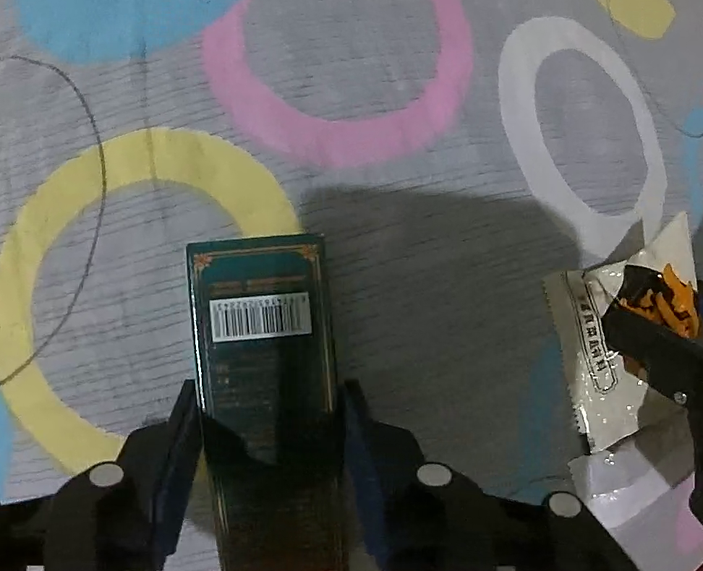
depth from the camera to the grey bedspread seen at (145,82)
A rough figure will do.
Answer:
Around 4 inches.
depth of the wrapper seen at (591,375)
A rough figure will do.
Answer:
Around 6 inches.
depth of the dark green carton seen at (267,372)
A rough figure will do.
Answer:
Around 4 inches.
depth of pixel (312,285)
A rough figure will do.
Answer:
Around 4 inches.
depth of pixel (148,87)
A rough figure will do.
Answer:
Around 4 inches.
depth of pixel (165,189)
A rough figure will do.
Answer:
Around 5 inches.
